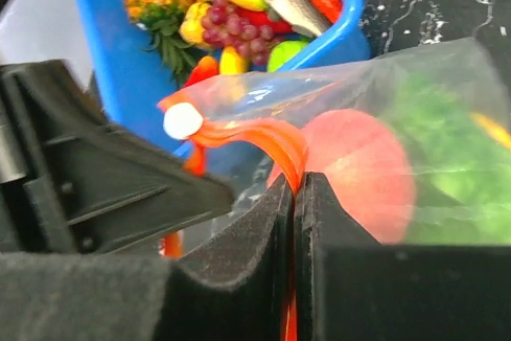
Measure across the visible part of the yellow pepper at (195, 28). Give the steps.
Physical size ≈ 5.4 cm
Endpoints: (194, 3), (196, 46)
Apparent size = √((196 - 194)² + (46 - 3)²) = 43 px
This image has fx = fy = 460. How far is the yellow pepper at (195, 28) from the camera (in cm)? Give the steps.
Distance from the camera = focal length · physical size / apparent size = 460 · 5.4 / 43 = 57.8 cm
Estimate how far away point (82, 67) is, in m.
0.767
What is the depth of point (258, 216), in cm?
10.3
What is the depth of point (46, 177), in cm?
20.3
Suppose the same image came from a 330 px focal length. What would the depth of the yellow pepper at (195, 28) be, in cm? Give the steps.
Distance from the camera = focal length · physical size / apparent size = 330 · 5.4 / 43 = 41.4 cm
